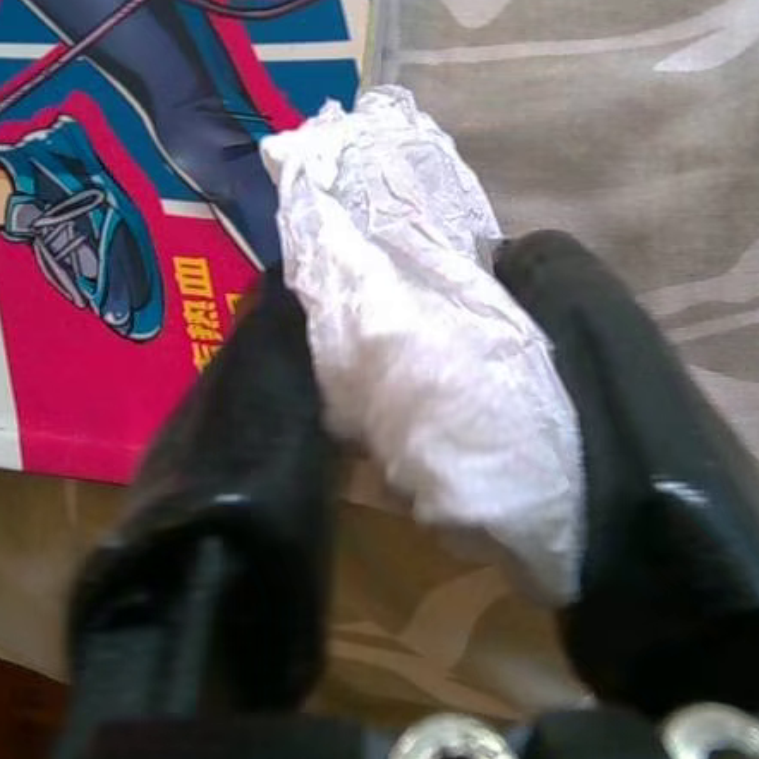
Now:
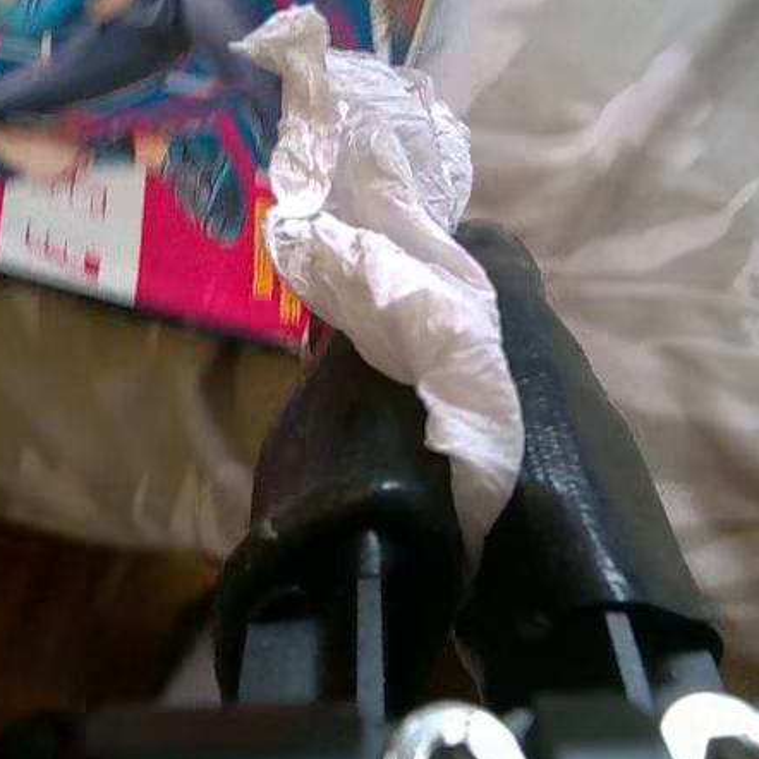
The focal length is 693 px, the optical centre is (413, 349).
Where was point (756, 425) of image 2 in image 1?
out of view
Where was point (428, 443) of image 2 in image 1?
moved
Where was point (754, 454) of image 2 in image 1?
out of view
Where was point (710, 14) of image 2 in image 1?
out of view
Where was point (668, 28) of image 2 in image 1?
out of view
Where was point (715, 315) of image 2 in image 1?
out of view
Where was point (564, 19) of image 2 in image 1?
out of view
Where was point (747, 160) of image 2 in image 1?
out of view
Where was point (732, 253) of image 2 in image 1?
out of view
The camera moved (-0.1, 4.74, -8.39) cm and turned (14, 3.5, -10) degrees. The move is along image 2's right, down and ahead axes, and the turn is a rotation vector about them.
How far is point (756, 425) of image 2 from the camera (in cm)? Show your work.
Same point in image 1: out of view, so can't triangulate
Depth by eye ≈ 18.3 cm
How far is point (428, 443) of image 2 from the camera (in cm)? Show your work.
Same point in image 1: it moved, so can't triangulate
Depth by eye ≈ 5.8 cm
